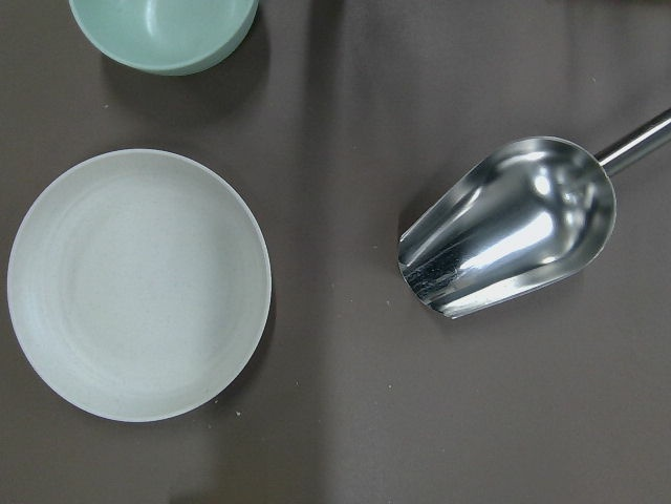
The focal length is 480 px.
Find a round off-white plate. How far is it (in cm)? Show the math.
Location: (138, 275)
Endpoints: (138, 149), (138, 420)
Span in pixels = 420 - 149 = 271 px
Actual span ≈ 20.1 cm
Distance = focal length · actual span / span in pixels = 480 · 20.1 / 271 = 35.6 cm
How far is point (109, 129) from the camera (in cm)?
38.5
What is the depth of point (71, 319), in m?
0.374
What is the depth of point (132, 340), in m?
0.375
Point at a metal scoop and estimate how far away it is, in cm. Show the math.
Location: (527, 217)
Endpoints: (517, 140), (567, 275)
Span in pixels = √((567 - 517)² + (275 - 140)²) = 144 px
Actual span ≈ 9.6 cm
Distance = focal length · actual span / span in pixels = 480 · 9.6 / 144 = 32.0 cm
